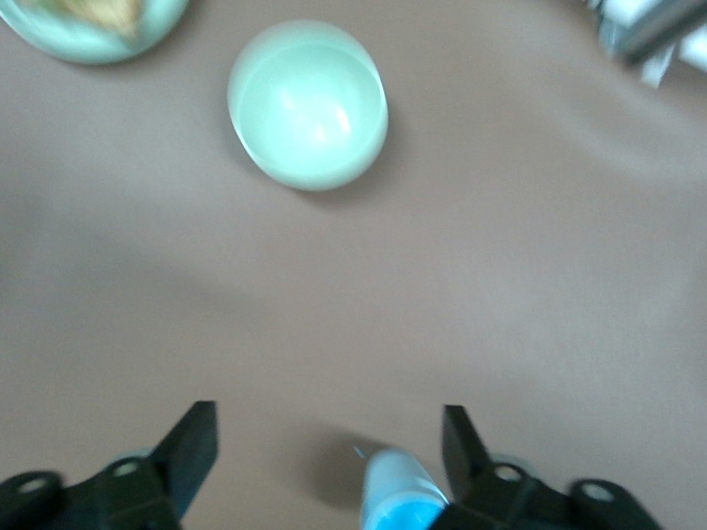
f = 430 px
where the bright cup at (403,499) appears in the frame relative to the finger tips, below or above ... below
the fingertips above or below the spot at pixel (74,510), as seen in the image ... above
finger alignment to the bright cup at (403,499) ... right 4.5cm; down 12.5cm
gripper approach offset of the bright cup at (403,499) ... 14.8cm
